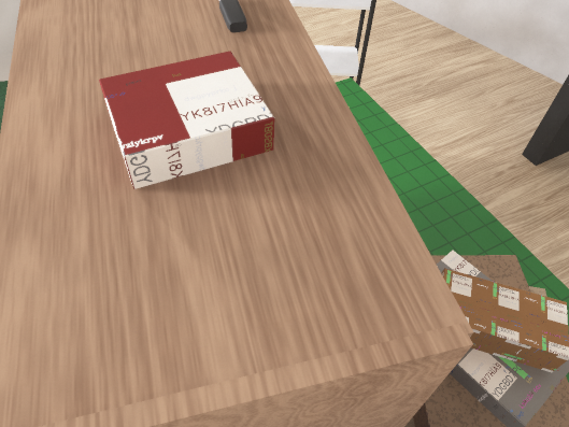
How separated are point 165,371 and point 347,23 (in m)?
2.667

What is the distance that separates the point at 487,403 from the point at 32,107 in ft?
1.837

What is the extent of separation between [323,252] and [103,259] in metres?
0.112

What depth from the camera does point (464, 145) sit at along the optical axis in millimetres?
2018

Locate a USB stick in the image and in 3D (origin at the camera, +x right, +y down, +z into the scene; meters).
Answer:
(232, 13), at (-0.041, -0.159, 0.377)

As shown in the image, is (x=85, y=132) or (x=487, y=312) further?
(x=487, y=312)

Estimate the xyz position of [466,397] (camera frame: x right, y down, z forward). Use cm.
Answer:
(21.7, 22.0, 58.1)

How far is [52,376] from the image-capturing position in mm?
202

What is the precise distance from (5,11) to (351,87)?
0.840 m

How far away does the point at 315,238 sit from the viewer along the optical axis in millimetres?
254

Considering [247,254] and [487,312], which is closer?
[247,254]

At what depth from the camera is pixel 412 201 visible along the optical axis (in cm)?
95.7

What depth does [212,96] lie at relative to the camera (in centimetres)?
28.3

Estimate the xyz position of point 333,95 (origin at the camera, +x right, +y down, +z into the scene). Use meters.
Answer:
(0.034, -0.082, 0.332)

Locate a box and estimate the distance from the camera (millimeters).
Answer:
(512, 321), 564 millimeters

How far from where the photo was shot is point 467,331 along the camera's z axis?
8.84 inches

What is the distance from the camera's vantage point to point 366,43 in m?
1.440

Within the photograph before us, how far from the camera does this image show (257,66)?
0.350 m
